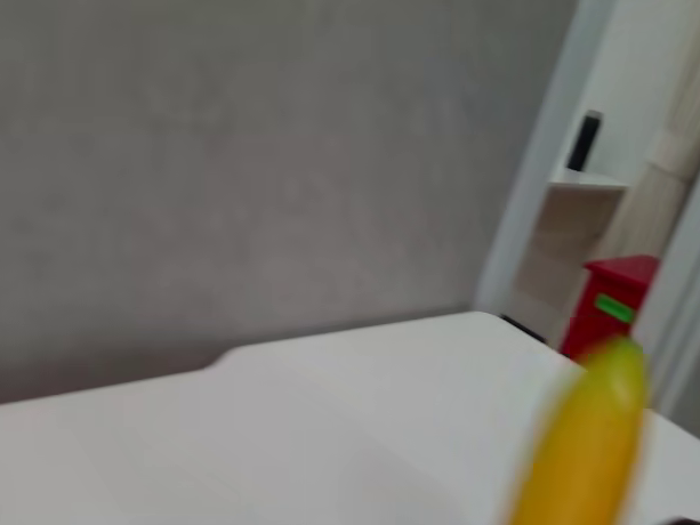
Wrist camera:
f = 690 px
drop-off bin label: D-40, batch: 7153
Need the camera-distance difference: the pale shelf seen at (578,206) minus the spot at pixel (214,142). Round it. 6 feet
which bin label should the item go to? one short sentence It should go to bin D-40.
In this picture, how far from the camera is the spot at pixel (642,136)? Round it. 7 feet
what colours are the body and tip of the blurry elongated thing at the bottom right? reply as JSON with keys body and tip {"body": "yellow-orange", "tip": "green"}
What distance is the red box seen at (612,303) from the camera at? Round it. 6 feet
How far is the spot at pixel (621,195) from where the picture was taken? Round it. 7 feet
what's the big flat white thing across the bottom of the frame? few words a white tabletop
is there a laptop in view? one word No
